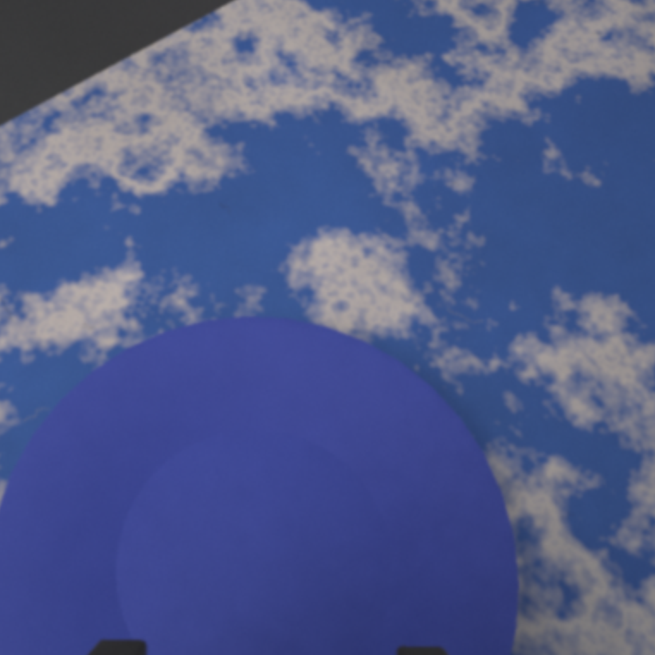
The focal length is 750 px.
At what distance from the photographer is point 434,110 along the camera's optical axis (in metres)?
0.32

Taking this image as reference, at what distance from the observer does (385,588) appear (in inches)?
9.03

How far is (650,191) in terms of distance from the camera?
1.044ft

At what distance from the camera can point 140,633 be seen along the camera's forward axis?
0.21 metres

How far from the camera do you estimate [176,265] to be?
276 mm

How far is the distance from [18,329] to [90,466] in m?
0.06

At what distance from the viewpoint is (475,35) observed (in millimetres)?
347

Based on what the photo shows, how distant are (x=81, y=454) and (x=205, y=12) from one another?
1.50m

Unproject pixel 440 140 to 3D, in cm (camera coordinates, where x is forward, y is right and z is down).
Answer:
(31.7, 4.7, -7.7)

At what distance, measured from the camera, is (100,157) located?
0.29 metres

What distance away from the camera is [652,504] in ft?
0.84

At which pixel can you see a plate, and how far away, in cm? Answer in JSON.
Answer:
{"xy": [253, 556], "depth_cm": 22.9}

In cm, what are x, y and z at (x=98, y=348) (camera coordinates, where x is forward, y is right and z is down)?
(25.7, -8.0, 0.7)
